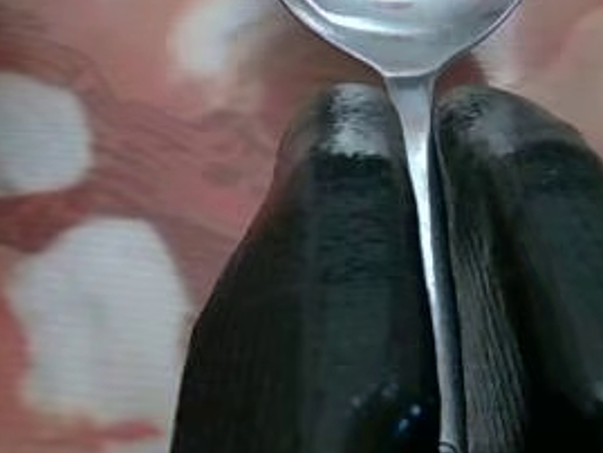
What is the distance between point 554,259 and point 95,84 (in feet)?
0.28

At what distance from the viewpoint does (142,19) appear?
14.0 cm

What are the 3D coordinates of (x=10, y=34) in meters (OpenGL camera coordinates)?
(-0.046, 0.030, -0.140)

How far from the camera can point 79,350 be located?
0.11 m

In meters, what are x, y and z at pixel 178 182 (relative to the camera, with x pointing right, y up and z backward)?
(-0.017, 0.006, -0.123)

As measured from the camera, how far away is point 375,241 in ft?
0.23

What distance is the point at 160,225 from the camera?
0.393ft

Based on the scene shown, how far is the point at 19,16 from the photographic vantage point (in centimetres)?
14.2

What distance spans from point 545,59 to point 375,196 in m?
0.07

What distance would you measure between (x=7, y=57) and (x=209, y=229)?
4.6cm

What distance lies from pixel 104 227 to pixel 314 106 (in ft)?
0.11

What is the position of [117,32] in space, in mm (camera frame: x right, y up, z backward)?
(-29, 30, -139)

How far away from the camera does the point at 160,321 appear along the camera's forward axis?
0.11m

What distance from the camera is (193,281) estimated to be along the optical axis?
115 millimetres

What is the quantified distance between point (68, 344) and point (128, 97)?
0.130 ft

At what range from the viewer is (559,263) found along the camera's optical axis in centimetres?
6.6

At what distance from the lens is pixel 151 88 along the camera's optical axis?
13.3 centimetres
